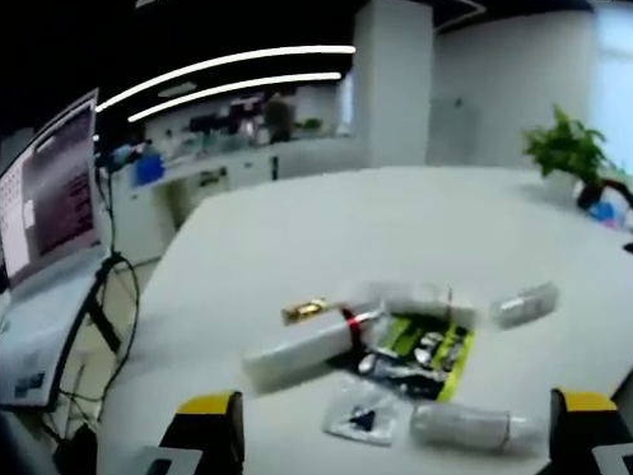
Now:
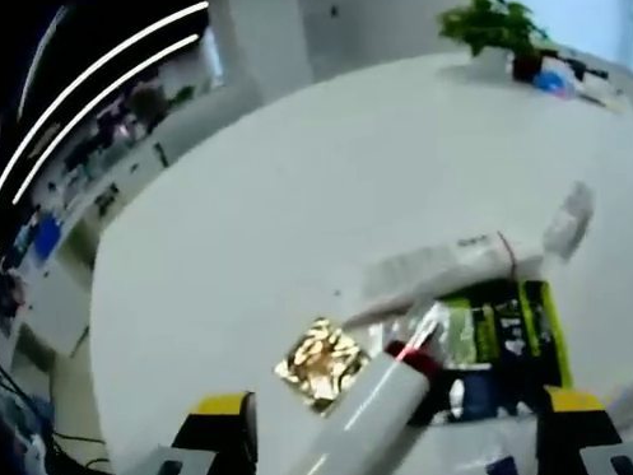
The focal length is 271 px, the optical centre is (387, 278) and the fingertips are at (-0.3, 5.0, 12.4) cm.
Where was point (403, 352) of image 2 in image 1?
[350, 321]
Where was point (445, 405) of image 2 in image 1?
[357, 363]
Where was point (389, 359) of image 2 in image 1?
[339, 319]
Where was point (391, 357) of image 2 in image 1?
[342, 318]
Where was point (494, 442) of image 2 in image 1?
[376, 399]
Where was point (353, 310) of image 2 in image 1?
[341, 299]
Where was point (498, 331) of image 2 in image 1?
[416, 342]
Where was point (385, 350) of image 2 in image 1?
[339, 312]
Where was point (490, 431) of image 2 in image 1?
[377, 391]
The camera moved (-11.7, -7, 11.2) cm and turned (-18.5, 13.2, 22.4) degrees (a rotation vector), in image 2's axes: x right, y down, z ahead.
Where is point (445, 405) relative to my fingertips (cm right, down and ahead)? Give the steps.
Match in image 1: (357, 363)
Lens distortion: large, but it mostly cancels out here
Corrected for the turn = (357, 363) rotated by (18.5, -13.2, -22.4) degrees = (314, 293)
Parallax in x = 314 - 445 = -131 px
Pixels from centre = 314 - 387 = -73 px
Depth = (focal length × move right - pixels from centre × move ahead) / parallax = (271 × (-11.7) - (-73) × 11.2) / (-131) = (-3170.7 - (-817.6)) / (-131) = -2353.1 / (-131) = 18.0 cm
Right of the camera ≈ 4.2 cm
Down from the camera ≈ 9.4 cm
Offset = (right, down, depth) - fingertips = (4.2, 9.4, 18.0) - (-0.3, 5.0, 12.4) = (4.5, 4.4, 5.6) cm
Is that point where the fingertips would close? no
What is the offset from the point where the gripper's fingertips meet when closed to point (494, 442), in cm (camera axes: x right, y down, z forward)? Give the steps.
Match in image 1: (376, 399)
Lens distortion: too large to triangulate
Depth ≈ 15.0 cm
Right of the camera ≈ 7.3 cm
Down from the camera ≈ 11.3 cm
Offset = (right, down, depth) - fingertips = (7.3, 11.3, 15.0) - (-0.3, 5.0, 12.4) = (7.6, 6.3, 2.6) cm
Is that point where the fingertips would close? no
